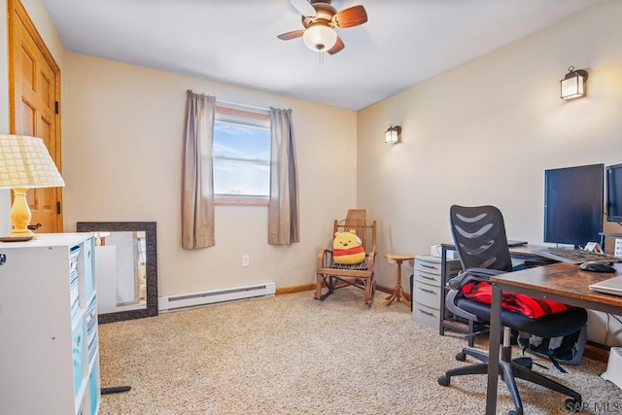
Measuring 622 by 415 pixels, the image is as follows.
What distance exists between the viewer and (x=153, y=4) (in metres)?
2.09

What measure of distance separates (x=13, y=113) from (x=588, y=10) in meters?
3.60

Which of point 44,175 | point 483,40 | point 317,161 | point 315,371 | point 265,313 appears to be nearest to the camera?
point 44,175

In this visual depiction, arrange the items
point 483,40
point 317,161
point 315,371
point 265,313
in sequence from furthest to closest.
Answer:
point 317,161 → point 265,313 → point 483,40 → point 315,371

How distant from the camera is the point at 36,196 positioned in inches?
81.1

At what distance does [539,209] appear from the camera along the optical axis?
240 centimetres

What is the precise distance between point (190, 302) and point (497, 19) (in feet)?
11.9

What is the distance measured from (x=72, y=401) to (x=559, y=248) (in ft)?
8.51

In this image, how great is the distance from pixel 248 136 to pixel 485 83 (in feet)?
8.13

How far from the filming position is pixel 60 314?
3.62ft

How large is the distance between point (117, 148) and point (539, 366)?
383 centimetres

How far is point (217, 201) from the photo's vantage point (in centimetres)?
339

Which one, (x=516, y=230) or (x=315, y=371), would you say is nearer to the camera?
(x=315, y=371)

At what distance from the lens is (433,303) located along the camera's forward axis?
269 centimetres

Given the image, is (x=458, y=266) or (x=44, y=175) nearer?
(x=44, y=175)

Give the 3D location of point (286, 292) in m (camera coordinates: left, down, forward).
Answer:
(0.30, 1.04, 3.77)

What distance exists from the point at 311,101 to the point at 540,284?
11.1 ft

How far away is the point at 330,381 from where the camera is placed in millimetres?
1846

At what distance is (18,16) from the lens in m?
1.68

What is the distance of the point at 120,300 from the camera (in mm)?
2854

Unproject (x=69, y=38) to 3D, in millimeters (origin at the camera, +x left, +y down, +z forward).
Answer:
(1981, -1387, 2521)

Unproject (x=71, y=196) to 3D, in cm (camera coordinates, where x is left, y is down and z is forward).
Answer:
(216, -10, 277)
